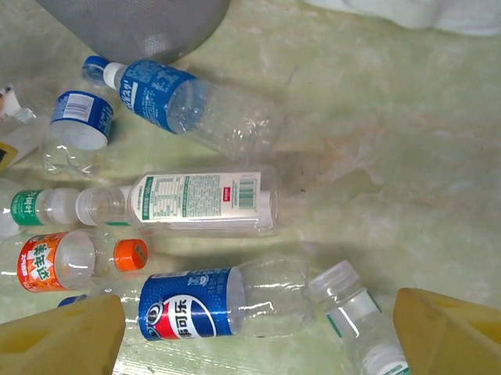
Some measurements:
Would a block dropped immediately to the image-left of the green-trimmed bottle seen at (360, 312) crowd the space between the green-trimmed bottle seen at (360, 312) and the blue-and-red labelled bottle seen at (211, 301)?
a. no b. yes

b

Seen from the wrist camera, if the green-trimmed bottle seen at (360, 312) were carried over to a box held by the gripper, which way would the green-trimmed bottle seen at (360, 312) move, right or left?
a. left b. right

a

